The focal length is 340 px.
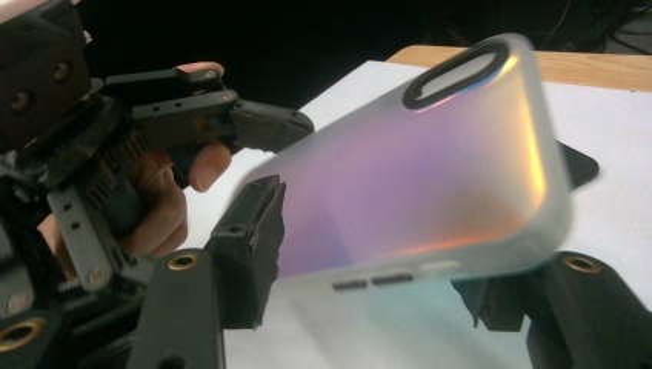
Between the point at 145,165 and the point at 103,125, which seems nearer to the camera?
the point at 103,125

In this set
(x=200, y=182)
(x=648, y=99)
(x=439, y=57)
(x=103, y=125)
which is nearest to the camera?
(x=103, y=125)

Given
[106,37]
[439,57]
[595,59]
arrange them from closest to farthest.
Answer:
[595,59] → [439,57] → [106,37]

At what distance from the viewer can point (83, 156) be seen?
13.6 centimetres

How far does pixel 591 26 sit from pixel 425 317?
1607 millimetres

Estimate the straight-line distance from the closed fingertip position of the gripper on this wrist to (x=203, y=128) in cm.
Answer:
9.2

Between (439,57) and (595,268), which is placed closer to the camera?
(595,268)

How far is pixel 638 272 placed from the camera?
201mm

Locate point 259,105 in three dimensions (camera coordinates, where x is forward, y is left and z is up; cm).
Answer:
(16.2, 3.2, 3.8)

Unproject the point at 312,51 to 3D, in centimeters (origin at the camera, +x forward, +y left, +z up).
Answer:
(118.0, 4.3, 46.8)

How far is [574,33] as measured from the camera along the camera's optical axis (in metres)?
1.305

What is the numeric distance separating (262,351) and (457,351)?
0.148 meters

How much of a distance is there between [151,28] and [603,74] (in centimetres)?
92.5

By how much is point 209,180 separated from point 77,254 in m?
0.075

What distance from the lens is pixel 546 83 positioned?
36.5 cm

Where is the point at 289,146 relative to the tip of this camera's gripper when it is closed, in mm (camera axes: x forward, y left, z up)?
(44, 25, 24)

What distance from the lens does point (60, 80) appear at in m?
0.135

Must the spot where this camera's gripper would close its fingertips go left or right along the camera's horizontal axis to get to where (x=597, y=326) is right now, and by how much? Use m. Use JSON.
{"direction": "right", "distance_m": 0.034}

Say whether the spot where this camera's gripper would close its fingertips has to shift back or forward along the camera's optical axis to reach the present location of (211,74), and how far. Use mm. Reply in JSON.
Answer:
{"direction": "forward", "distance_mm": 60}

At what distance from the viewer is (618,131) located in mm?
280

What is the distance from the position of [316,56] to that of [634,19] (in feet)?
4.530

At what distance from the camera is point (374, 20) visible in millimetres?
1330

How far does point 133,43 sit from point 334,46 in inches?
26.62

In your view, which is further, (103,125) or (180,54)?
(180,54)

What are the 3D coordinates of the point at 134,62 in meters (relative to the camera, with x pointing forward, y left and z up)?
(0.837, 0.481, 0.306)

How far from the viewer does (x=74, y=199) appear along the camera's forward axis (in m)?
0.124

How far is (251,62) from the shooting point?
1.037 m
